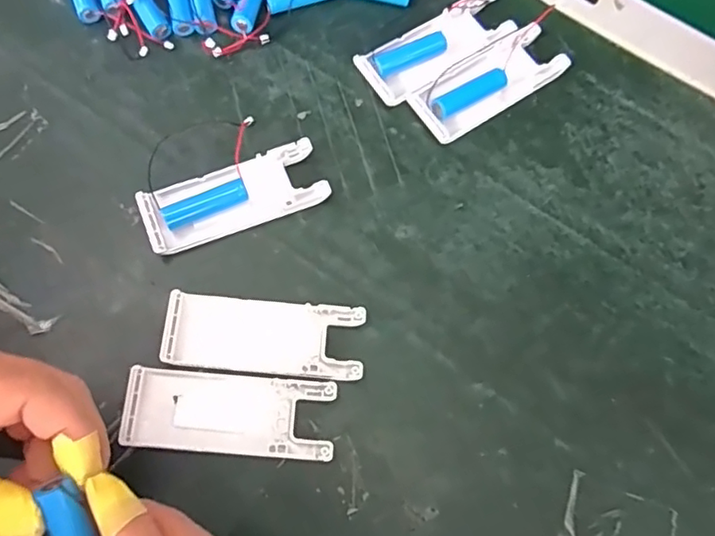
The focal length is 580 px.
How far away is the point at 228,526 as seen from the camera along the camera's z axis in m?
0.29

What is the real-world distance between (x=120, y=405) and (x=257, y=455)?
74 millimetres

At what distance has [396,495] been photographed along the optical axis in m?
0.30

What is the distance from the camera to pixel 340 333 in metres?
0.32

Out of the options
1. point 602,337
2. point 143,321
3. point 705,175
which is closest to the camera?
point 143,321

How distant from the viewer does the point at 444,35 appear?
0.38m

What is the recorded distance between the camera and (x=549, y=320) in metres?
0.34

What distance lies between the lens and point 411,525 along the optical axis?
300mm

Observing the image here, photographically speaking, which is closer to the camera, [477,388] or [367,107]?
[477,388]

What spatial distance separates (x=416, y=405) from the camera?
319mm

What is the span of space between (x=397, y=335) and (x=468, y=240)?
0.07 metres

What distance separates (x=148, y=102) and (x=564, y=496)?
329 millimetres

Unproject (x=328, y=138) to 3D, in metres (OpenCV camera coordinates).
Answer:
(-0.018, -0.081, 0.362)

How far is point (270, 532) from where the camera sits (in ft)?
0.95

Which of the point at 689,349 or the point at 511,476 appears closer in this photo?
the point at 511,476

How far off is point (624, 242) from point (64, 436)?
318 millimetres

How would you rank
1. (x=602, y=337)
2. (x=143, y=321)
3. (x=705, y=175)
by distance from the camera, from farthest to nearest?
(x=705, y=175) → (x=602, y=337) → (x=143, y=321)

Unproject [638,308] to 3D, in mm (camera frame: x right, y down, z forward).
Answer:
(162, 24, 350)

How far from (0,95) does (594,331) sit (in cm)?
38.2

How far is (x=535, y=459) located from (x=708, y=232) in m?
0.18

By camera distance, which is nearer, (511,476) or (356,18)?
(511,476)

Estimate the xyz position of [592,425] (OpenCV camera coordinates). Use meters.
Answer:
(0.126, 0.085, 0.325)

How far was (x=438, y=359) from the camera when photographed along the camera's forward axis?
32.9 centimetres
